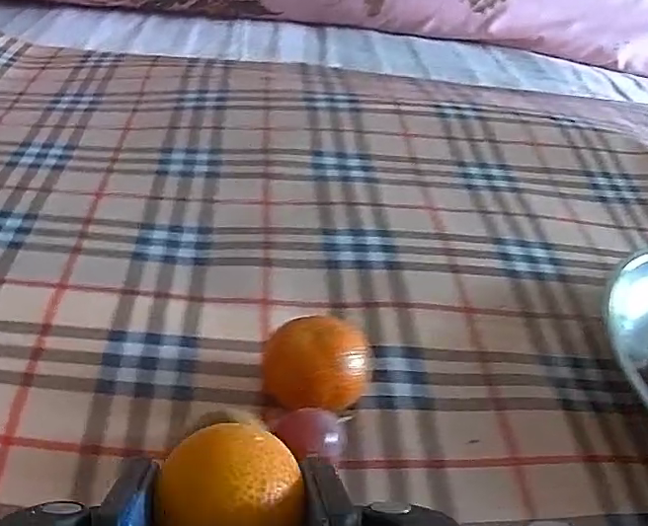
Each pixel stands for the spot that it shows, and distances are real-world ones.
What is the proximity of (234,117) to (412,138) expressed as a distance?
0.424 ft

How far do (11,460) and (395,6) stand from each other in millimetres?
707

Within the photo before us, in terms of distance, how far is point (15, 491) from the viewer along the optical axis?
238 mm

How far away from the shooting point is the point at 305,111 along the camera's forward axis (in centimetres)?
54.1

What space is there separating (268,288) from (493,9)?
0.63m

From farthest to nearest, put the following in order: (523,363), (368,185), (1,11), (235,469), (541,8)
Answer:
(541,8) → (1,11) → (368,185) → (523,363) → (235,469)

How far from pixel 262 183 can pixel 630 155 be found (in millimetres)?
293

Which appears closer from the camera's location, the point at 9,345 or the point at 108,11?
the point at 9,345

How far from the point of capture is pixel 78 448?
0.858 feet

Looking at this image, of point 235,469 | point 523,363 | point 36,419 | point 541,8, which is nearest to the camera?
point 235,469

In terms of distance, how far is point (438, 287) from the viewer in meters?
0.38

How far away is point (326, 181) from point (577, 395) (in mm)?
214

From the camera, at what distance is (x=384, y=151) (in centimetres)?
50.3

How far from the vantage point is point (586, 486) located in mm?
271

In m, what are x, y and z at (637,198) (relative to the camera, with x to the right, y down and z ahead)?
(0.224, -0.047, 0.492)

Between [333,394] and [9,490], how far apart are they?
0.416 ft

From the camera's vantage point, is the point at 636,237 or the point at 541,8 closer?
the point at 636,237

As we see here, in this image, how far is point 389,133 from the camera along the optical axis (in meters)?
0.52

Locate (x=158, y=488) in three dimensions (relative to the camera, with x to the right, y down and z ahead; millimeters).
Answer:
(-31, 42, 131)

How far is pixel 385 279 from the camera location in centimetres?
37.6

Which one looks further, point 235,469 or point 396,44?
point 396,44

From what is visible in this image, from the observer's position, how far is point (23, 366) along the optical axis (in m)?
0.29

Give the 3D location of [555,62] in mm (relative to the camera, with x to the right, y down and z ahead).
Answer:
(287, -246, 852)
